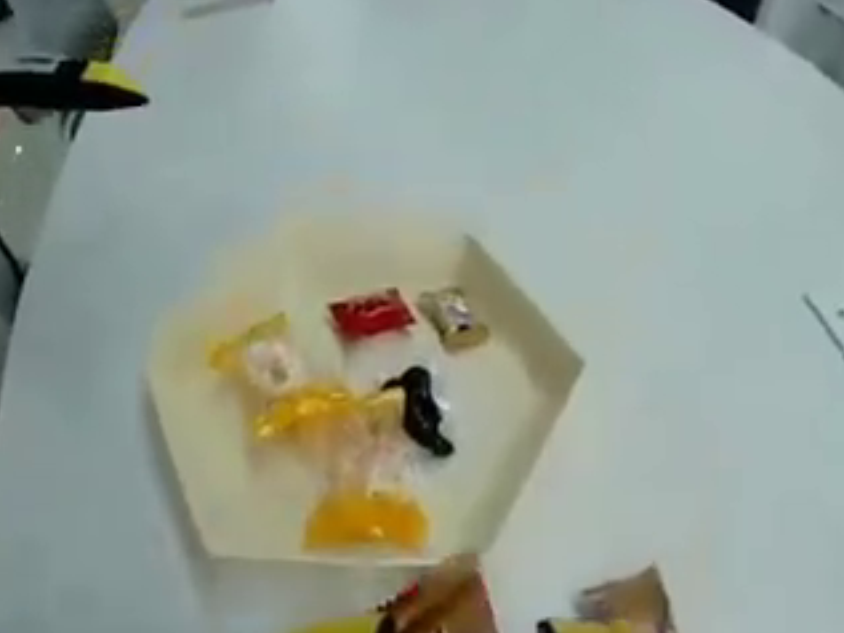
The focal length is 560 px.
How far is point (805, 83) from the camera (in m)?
0.728
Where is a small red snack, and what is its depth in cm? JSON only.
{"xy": [371, 315], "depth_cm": 29.7}
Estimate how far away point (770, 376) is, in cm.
33.1
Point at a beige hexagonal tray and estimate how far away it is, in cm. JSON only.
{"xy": [248, 496], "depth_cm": 24.5}
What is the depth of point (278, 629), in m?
0.216
